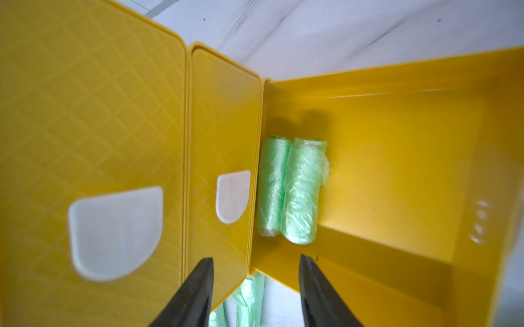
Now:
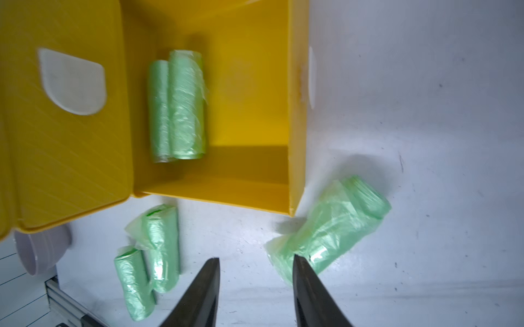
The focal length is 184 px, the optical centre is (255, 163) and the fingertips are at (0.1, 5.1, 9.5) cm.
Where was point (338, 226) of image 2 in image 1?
out of view
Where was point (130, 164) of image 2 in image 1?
[251, 248]
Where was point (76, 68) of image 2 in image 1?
[236, 183]
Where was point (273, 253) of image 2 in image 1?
out of view
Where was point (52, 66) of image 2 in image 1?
[223, 189]
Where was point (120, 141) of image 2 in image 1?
[248, 230]
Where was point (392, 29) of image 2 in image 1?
out of view
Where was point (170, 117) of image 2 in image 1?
[286, 199]
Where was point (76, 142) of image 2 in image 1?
[223, 243]
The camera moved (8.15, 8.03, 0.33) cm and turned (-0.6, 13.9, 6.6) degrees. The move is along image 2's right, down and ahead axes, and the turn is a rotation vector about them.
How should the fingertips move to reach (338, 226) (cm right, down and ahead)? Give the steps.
In image 1: out of view, so can't triangulate
Depth ≈ 15.0 cm
Right of the camera ≈ 6.7 cm
Down from the camera ≈ 4.8 cm
Offset = (right, down, depth) - fingertips = (6.7, 4.8, 15.0) - (0.1, 5.1, 9.5) = (6.6, -0.3, 5.5) cm
Between the fingers? no
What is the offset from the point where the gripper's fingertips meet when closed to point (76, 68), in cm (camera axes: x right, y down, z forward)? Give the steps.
In image 1: (236, 183)
Lens distortion: small
Corrected for the turn = (236, 183) rotated by (0.6, -13.9, -6.6) degrees = (191, 187)
Parallax in y = 187 - 68 = 119 px
Pixels from centre = 187 - 163 = 24 px
Depth = (focal length * move down - pixels from centre * move ahead) / parallax = (184 * 8.03 - 24 * 0.33) / 119 = (1477.52 - 7.92) / 119 = 1469.6 / 119 = 12.3 cm
Right of the camera ≈ -12.1 cm
Down from the camera ≈ -6.0 cm
Offset = (right, down, depth) - fingertips = (-12.1, -6.0, 12.3) - (0.1, 5.1, 9.5) = (-12.2, -11.1, 2.8) cm
Between the fingers? no
